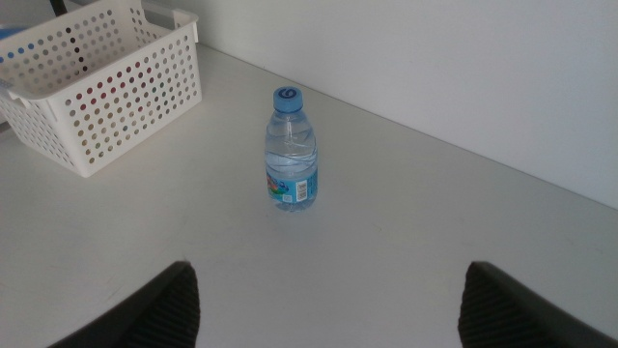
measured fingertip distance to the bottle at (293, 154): 0.37 m
